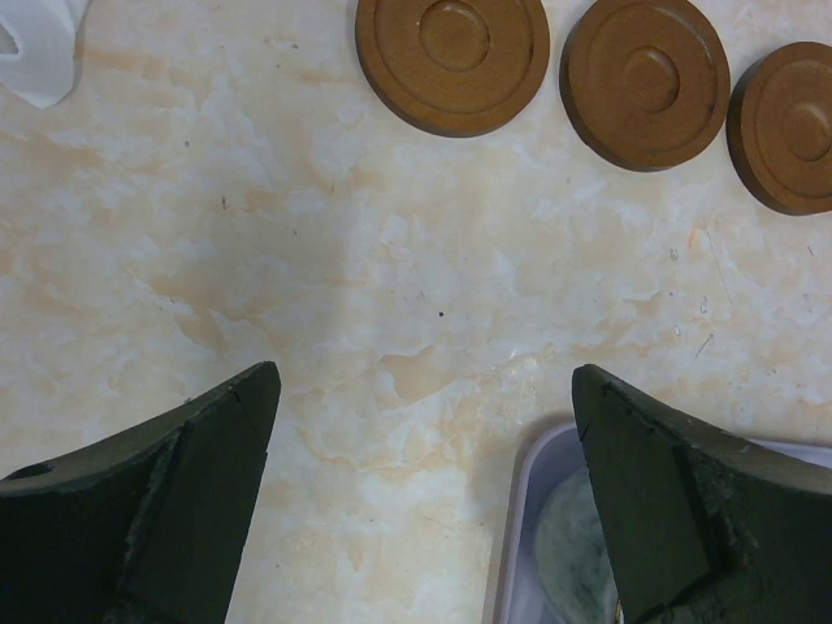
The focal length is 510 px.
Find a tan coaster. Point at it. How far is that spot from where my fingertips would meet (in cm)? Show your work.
Where the fingertips would meet: at (425, 378), depth ≈ 14.9 cm
Tan coaster: at (781, 104), depth ≈ 32.0 cm
Ahead = object depth - fingertip depth = 32.0 - 14.9 = 17.1 cm
Right of the fingertips ≈ 22.8 cm
Down from the fingertips ≈ -15.2 cm
Total distance = sqrt(ahead^2 + right^2 + down^2) = sqrt(17.1^2 + 22.8^2 + (-15.2)^2) = 32.3 cm
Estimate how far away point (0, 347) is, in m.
0.237
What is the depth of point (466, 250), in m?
0.286
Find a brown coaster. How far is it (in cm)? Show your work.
Pixel: (455, 65)
Edge pixels: (363, 68), (546, 68)
Apparent size = 546 - 363 = 183 px
Actual size ≈ 10.4 cm
Depth = focal length * actual size / apparent size = 510 * 10.4 / 183 = 29.0 cm
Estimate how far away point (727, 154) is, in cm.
32.2
